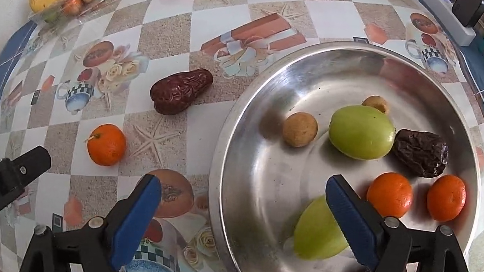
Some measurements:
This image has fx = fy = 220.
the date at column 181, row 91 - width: 2.9 cm.
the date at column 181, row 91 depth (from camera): 16.9 cm.
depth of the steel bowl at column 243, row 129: 14.8 cm.
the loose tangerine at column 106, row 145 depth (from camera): 15.3 cm.
